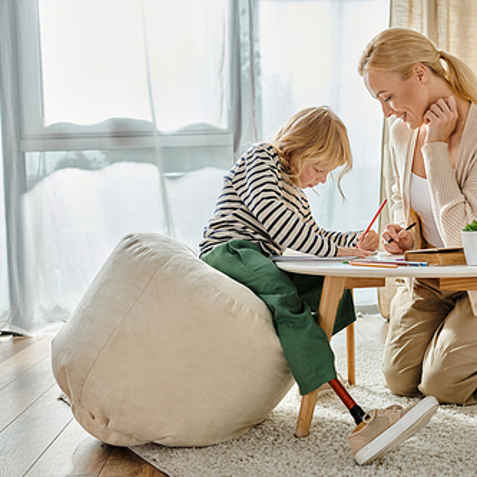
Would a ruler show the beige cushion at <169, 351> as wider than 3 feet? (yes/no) No.
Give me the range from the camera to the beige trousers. 7.2 feet.
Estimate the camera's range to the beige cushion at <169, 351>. 5.9 feet.
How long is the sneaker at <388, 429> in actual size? 0.7 feet.
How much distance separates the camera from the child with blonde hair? 6.8 feet.
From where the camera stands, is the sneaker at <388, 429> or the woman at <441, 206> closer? The sneaker.
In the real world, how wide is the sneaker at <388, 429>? 0.3 feet.
